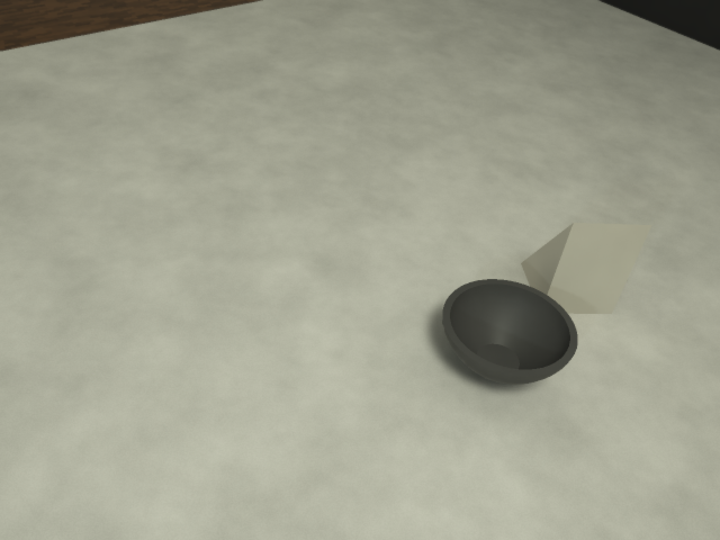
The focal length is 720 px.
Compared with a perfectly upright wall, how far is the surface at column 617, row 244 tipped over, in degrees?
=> 0
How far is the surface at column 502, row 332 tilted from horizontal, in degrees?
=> 44
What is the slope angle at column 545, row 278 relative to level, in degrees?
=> 90
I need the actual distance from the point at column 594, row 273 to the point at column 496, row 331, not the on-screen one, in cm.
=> 8
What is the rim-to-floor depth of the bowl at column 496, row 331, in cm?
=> 3
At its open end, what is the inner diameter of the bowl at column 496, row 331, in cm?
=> 8
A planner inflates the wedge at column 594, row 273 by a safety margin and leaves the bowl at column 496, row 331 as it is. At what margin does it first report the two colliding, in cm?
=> 2
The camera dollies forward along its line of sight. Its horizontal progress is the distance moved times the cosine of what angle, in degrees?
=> 40
